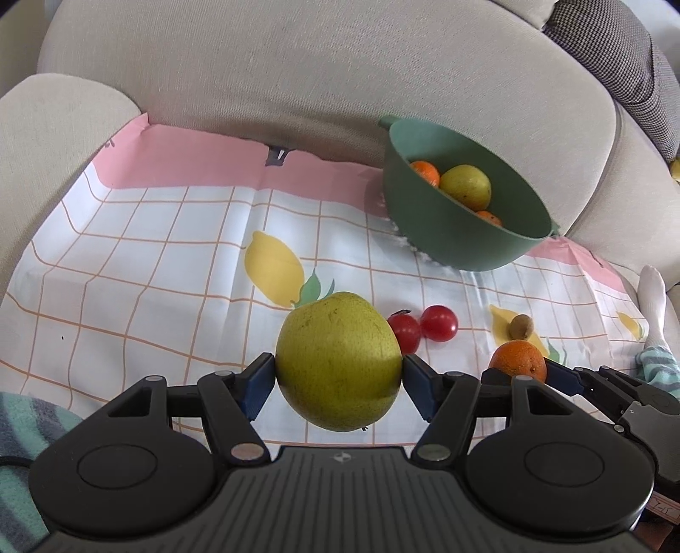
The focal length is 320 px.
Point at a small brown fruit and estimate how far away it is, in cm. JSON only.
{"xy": [520, 329], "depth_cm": 27.2}
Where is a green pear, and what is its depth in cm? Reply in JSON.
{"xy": [338, 354], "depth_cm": 12.1}
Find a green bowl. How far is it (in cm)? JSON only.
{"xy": [447, 231], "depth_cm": 24.7}
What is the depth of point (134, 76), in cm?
28.2
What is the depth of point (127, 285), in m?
0.202
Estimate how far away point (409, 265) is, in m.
0.295
